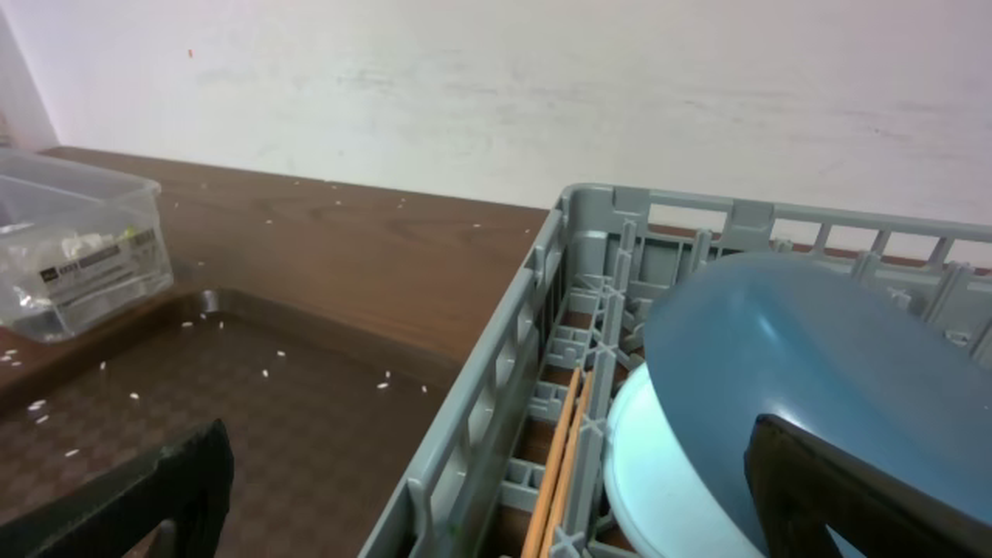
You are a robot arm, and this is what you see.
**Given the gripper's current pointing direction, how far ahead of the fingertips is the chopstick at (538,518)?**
10.6 cm along the approach axis.

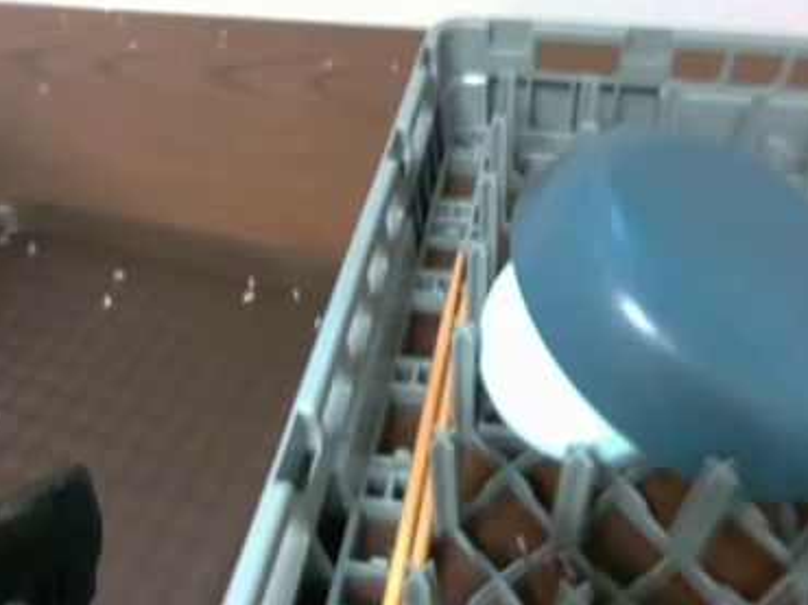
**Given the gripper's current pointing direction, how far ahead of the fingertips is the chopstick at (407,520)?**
16.8 cm along the approach axis.

